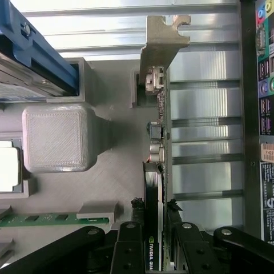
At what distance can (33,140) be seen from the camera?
9.3 centimetres

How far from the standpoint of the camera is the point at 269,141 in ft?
0.67

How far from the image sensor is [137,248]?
0.277 feet

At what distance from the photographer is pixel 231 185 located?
0.24m

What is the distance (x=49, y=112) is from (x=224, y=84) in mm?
199

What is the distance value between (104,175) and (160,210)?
0.358 ft

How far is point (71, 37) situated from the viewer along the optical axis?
24.0cm

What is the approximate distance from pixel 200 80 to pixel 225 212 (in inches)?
5.73

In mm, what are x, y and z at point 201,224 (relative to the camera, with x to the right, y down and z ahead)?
(71, 96, 242)

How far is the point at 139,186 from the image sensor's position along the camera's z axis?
236 millimetres

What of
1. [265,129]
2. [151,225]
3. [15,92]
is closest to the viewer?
[151,225]

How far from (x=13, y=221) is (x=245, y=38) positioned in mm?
289

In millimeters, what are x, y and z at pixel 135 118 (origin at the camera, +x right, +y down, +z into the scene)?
(-1, -19, 234)

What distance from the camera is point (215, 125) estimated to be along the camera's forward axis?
239 millimetres

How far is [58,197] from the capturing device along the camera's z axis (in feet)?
0.77

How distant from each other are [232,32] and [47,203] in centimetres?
26.6

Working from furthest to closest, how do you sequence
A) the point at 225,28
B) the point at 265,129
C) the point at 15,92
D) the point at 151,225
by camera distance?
the point at 225,28 → the point at 265,129 → the point at 15,92 → the point at 151,225

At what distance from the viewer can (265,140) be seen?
211 mm

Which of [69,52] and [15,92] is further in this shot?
[69,52]

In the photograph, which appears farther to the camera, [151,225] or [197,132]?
[197,132]

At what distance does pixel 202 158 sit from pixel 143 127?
0.07m

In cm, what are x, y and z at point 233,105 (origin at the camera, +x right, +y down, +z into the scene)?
(10.4, -3.4, 23.7)

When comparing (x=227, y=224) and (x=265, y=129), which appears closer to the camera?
(x=265, y=129)
